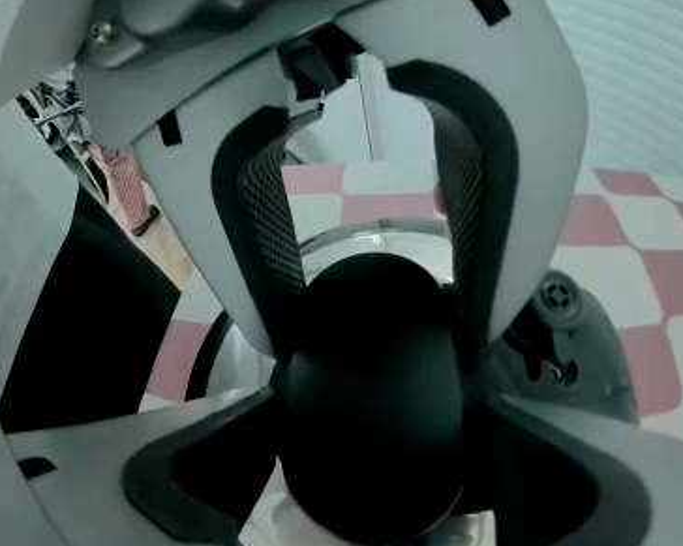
[request] Point (164, 387) is how far from the camera? Measure in centimetres. Round it.
[reply] Roughly 19 cm.
[request] Which is at a greater distance from the camera, point (593, 134) or point (372, 235)?
[reply] Point (593, 134) lies farther out.
[request] Find the distance between point (276, 177) and the camera. Measure in centimetres. Round it.
[reply] Approximately 11 cm.
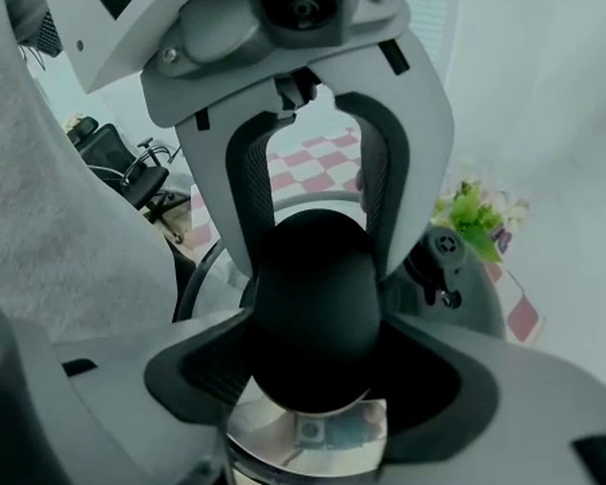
[request] Point (178, 161) is how far from the camera? Measure in centimetres. Round it.
[reply] Roughly 136 cm.
[request] Which is at a greater distance from the camera, point (214, 157) or point (155, 187)?
[reply] Point (155, 187) lies farther out.
[request] Find the distance between point (444, 109) and the camera. Measure in centimetres. Round it.
[reply] Approximately 5 cm.
